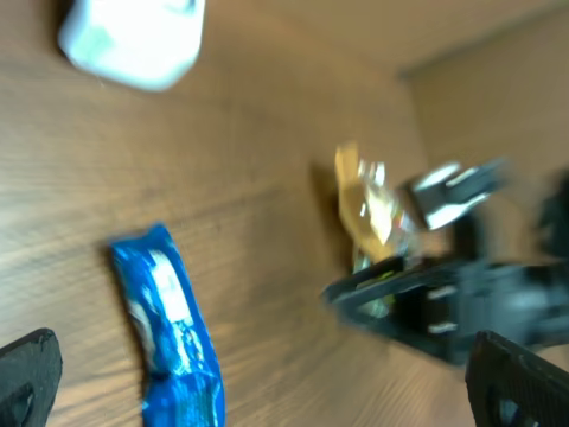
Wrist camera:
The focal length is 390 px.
The range from the camera to point (75, 157) is two hundred sixty-one millimetres.
The segment joining point (288, 327) and point (305, 239) has a length of one hundred ten millimetres.
Measured in 3D, the distance from point (376, 242) to point (75, 157) is three hundred fifty-five millimetres.
Checking point (279, 384) against point (376, 242), the farther from the camera turns out to be point (376, 242).
Looking through the camera, point (305, 239) is about four hundred sixty-six millimetres away.
Measured from the camera, the closer of point (234, 59) and point (80, 287) is point (80, 287).
Point (288, 327) lies at roughly four hundred six millimetres from the camera.
